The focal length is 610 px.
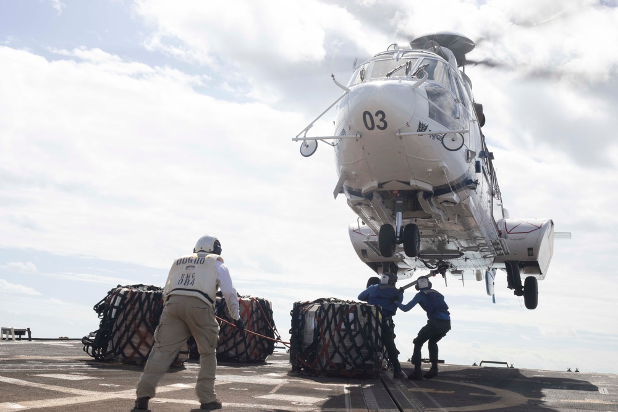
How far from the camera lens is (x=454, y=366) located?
1720 centimetres

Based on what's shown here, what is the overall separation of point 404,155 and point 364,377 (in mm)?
4434

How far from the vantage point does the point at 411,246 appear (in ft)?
45.4

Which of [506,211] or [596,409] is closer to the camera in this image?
[596,409]

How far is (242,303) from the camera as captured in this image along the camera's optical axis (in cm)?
1430

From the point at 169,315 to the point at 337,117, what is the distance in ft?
23.2

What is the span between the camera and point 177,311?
7.03 meters

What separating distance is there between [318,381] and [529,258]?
1149cm

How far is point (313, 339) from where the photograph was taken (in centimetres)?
1189

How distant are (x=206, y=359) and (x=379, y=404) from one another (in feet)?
7.36

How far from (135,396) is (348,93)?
7.75 meters

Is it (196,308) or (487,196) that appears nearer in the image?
(196,308)

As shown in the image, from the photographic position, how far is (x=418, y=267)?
21828mm

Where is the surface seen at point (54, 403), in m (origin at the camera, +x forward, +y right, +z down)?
(6.06, -2.52, 1.95)

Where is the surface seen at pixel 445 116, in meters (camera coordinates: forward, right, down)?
(12.70, 2.84, -1.86)

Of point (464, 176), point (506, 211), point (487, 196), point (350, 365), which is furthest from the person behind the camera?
point (506, 211)

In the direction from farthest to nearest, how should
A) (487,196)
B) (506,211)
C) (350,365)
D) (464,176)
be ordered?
(506,211), (487,196), (464,176), (350,365)

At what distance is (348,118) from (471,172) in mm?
3526

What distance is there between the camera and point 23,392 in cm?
657

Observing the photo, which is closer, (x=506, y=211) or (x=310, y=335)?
(x=310, y=335)

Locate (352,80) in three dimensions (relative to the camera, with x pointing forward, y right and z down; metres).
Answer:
(13.84, 0.98, -2.84)

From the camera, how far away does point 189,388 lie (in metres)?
8.39

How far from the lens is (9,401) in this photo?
5.95 m
